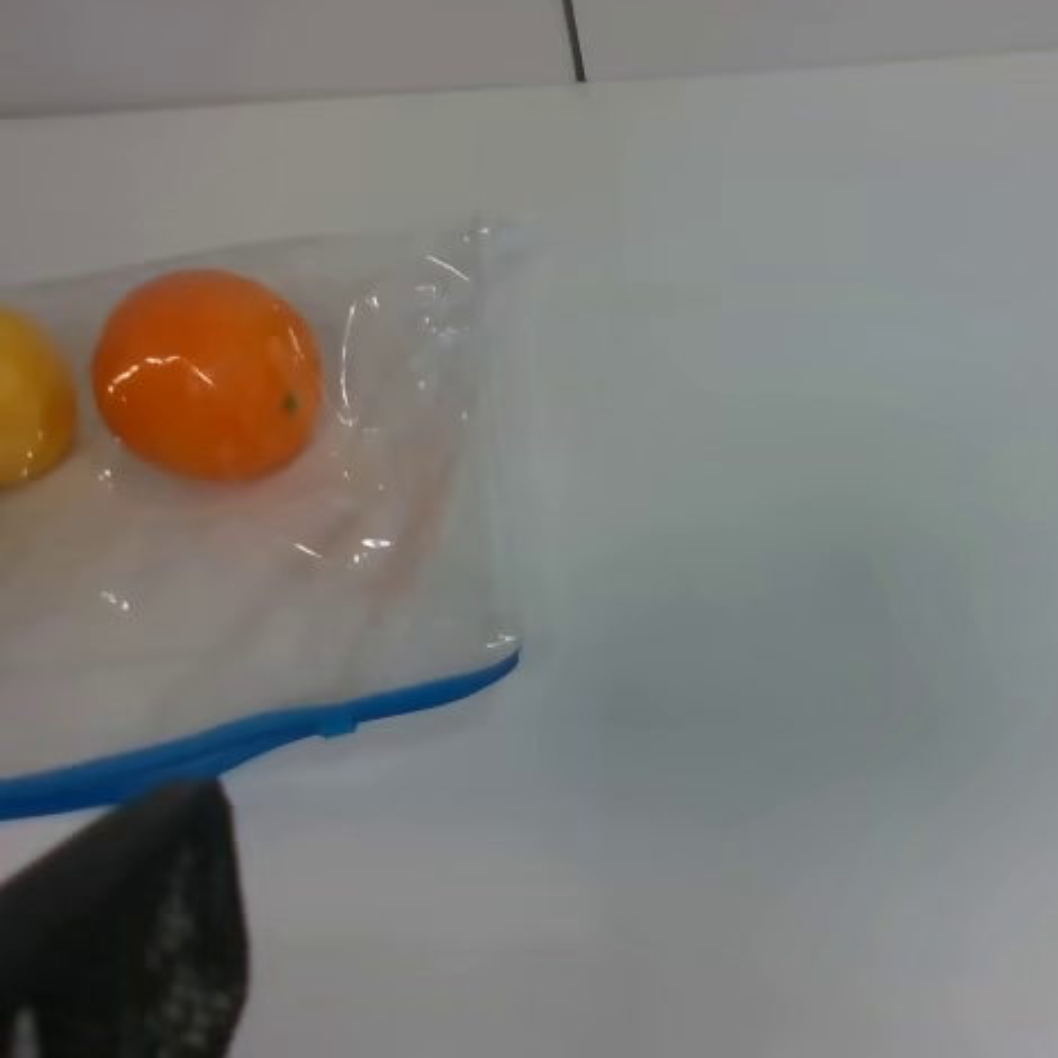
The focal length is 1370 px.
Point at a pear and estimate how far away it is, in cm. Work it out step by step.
Pixel: (25, 427)
Opposite edges: (39, 328), (39, 477)
Size in pixels = 477 - 328 = 149 px
Real size ≈ 5.3 cm
Distance = focal length · real size / size in pixels = 1370 · 5.3 / 149 = 48.7 cm
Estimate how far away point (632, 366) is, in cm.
52.4
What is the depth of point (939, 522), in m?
0.460
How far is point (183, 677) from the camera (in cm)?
44.3
